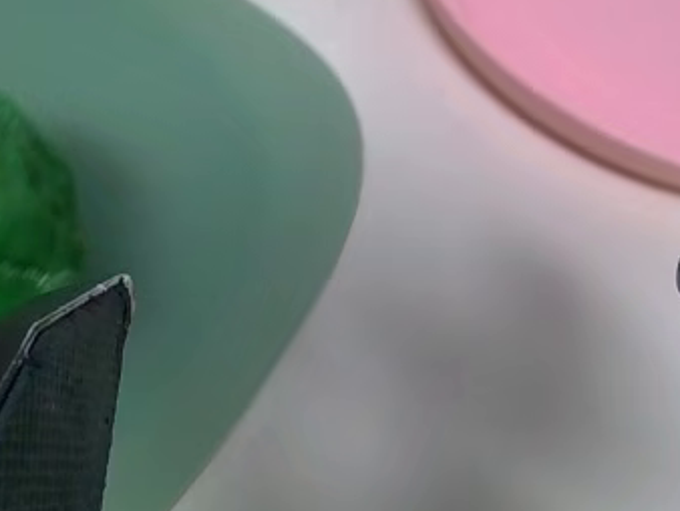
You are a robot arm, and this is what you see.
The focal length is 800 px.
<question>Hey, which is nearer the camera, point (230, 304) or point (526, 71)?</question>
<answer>Point (230, 304).</answer>
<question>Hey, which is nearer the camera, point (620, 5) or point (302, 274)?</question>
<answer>Point (302, 274).</answer>
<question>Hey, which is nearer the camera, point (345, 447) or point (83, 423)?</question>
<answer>Point (83, 423).</answer>
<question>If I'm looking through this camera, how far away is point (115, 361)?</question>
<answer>Around 0.095 m.</answer>
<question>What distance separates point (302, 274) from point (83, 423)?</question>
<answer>Around 0.110 m.</answer>
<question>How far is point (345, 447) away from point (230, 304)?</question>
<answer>Around 0.041 m.</answer>
